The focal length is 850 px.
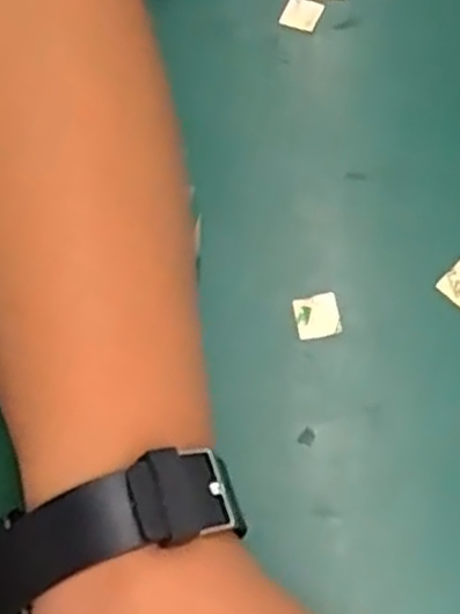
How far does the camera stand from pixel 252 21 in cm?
35.1

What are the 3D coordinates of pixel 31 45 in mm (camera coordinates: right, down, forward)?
(-60, -79, 254)

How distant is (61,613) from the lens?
0.692 ft

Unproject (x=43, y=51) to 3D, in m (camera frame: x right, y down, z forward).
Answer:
(-0.056, -0.078, 0.253)

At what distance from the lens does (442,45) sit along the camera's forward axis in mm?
358

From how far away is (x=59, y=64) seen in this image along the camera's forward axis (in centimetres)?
25.4

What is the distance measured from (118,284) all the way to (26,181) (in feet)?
0.136

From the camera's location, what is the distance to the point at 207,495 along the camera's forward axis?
227 millimetres

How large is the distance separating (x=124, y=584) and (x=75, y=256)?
3.80 inches

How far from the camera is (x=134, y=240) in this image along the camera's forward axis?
0.263 meters

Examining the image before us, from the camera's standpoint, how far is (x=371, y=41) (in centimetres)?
35.4

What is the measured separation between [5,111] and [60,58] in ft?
0.077

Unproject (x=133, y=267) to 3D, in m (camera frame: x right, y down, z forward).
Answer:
(-0.030, -0.013, 0.263)

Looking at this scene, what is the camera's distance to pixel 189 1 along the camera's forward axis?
35.5 centimetres

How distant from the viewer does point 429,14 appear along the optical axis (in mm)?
364
